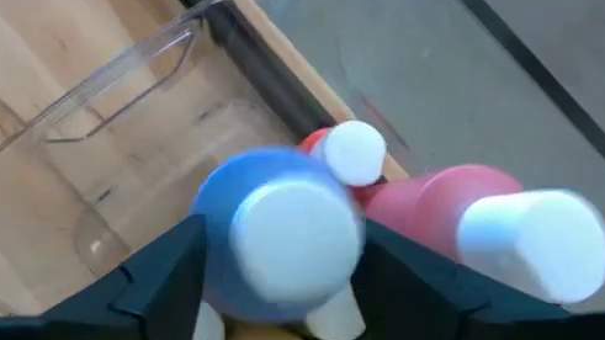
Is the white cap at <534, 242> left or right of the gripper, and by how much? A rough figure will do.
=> Right 6 centimeters
